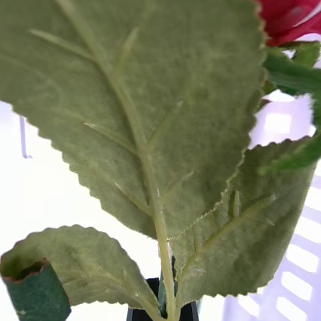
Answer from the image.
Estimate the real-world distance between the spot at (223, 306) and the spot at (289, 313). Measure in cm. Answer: 6.8cm
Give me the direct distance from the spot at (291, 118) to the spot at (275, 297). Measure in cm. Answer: 15.3cm
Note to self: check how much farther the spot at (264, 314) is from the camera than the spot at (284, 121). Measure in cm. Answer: 4.0cm
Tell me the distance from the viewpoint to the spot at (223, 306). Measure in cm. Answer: 26.7cm
